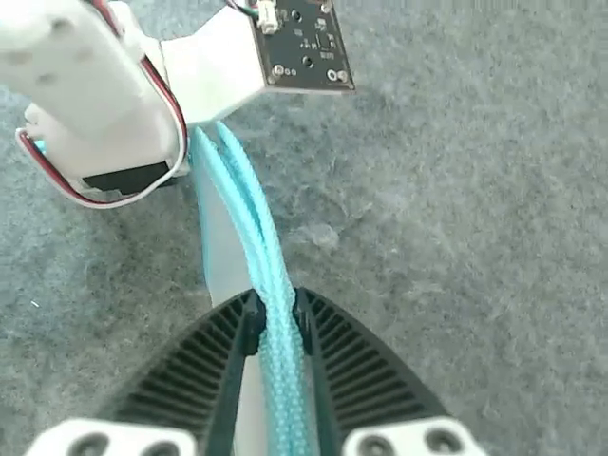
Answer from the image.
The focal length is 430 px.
The camera sees point (351, 330) at a depth of 11 cm.
distance from point (77, 294) to point (277, 294) is roughly 16 cm
Point (200, 417) appears at a camera distance of 8 cm.
Of point (183, 274) and point (277, 294), the more distant from the viewpoint is point (183, 274).
Relative to the camera, point (276, 227) sits at a depth of 26 cm.
